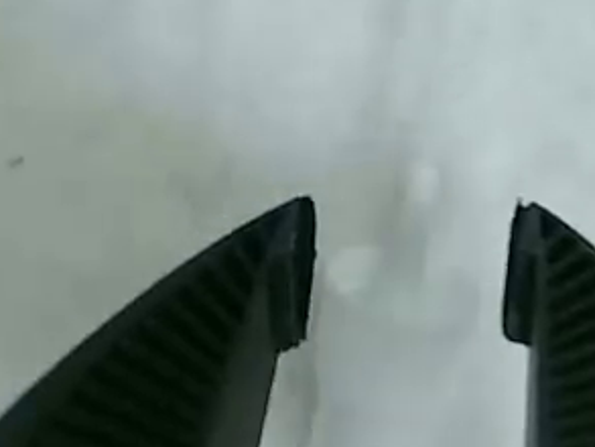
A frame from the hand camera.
true distance point x=356, y=114 to point x=49, y=100 = 2 in.
point x=161, y=145 camera distance = 6 in.
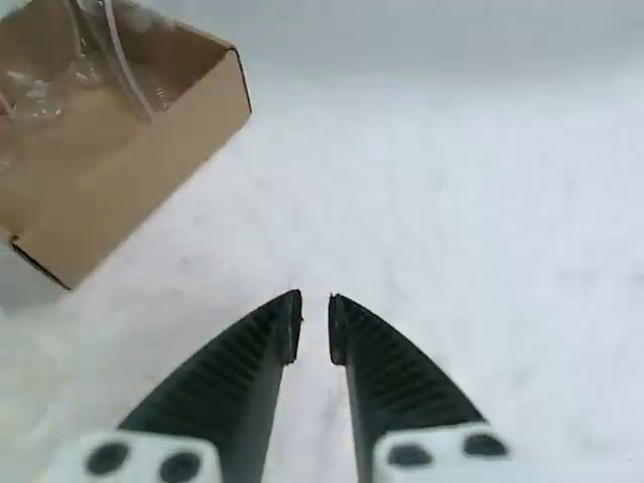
true distance point x=282, y=136 to point x=401, y=194 = 4 in.
point x=426, y=337 camera distance = 9 in.
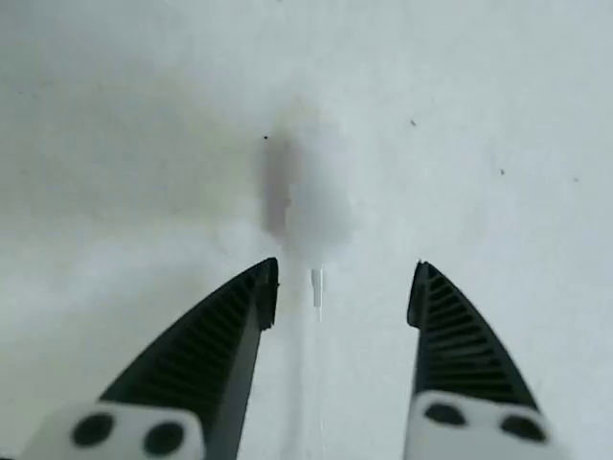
true distance point x=140, y=407 to point x=582, y=211 = 8 in.
point x=456, y=15 camera distance = 6 in.
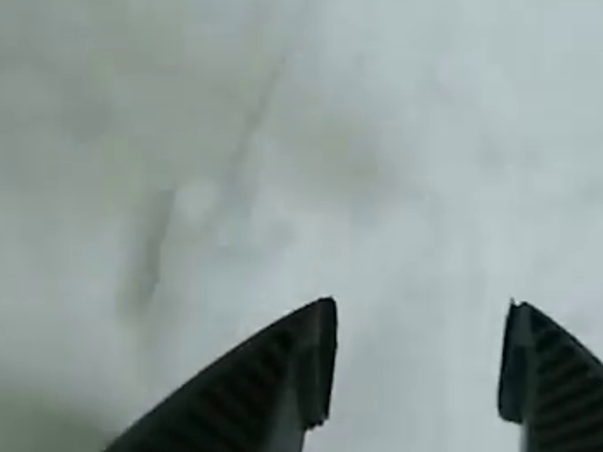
true distance point x=33, y=87 to point x=555, y=373 = 4 in.
point x=536, y=127 camera distance = 6 in.
